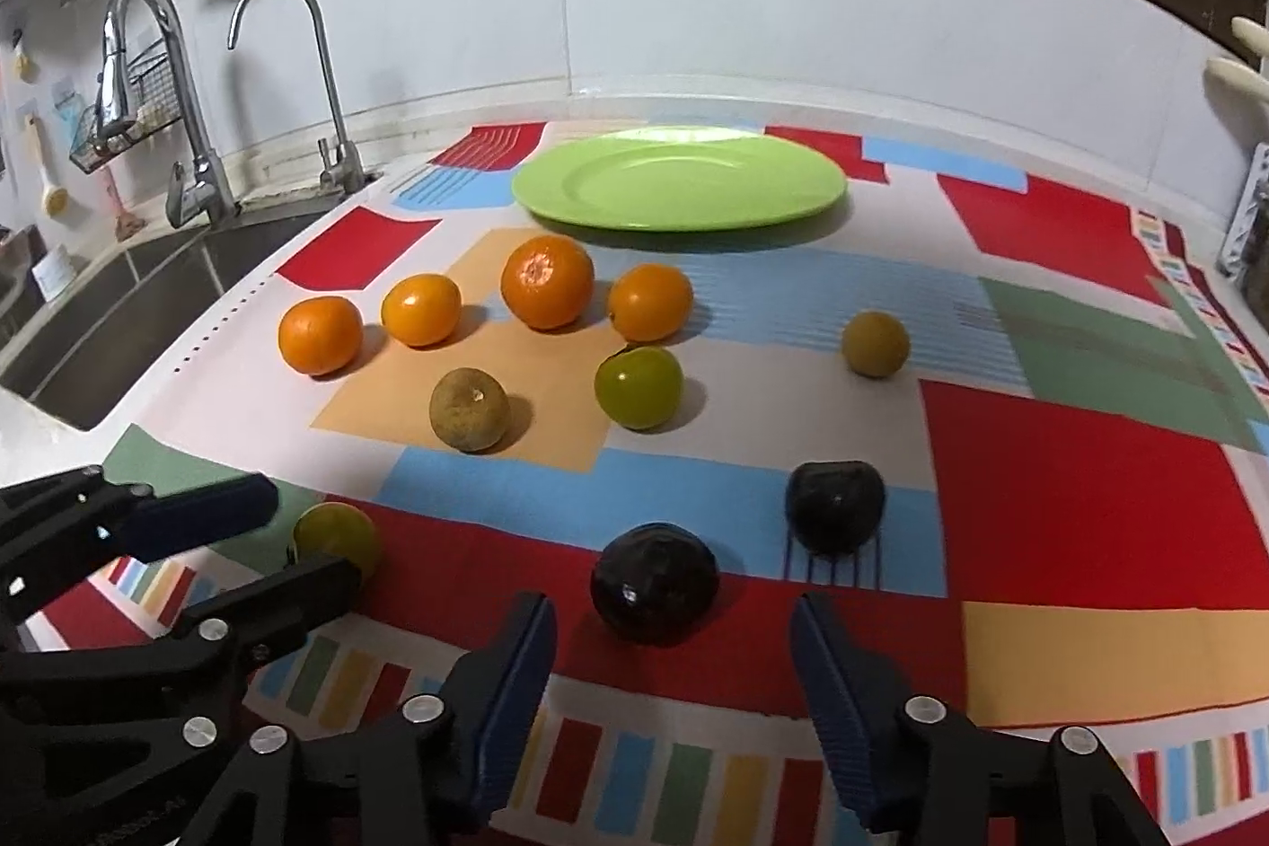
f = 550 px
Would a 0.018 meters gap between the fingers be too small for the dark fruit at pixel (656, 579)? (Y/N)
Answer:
Y.
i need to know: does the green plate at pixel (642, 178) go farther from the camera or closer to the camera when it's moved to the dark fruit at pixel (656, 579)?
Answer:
Closer.
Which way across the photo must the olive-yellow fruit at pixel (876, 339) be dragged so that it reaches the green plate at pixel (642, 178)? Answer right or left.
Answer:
Left.
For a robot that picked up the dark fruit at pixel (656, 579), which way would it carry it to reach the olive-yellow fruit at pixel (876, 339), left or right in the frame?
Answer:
Right.
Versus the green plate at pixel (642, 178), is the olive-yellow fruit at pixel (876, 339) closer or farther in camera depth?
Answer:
Closer.
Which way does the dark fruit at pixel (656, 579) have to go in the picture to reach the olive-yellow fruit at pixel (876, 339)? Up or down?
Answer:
Up.
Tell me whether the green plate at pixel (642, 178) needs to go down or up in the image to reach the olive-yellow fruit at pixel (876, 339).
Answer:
Down.
